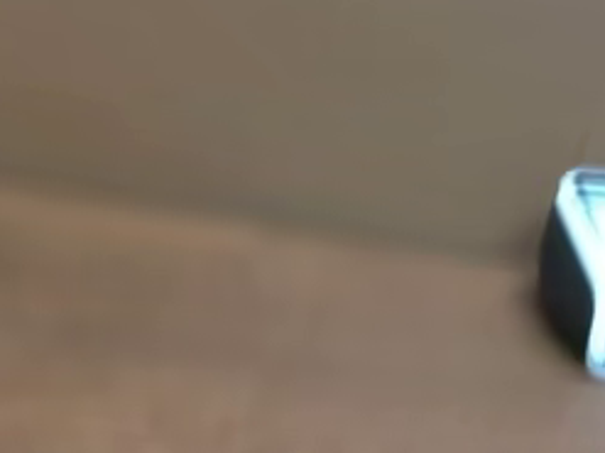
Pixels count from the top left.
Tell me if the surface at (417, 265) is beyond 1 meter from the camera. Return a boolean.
false
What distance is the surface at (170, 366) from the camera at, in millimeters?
448 millimeters
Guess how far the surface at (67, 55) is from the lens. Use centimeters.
61.5 centimeters
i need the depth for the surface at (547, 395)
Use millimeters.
469 millimeters
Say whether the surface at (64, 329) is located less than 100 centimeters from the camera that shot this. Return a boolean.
true
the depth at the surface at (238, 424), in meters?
0.407 meters
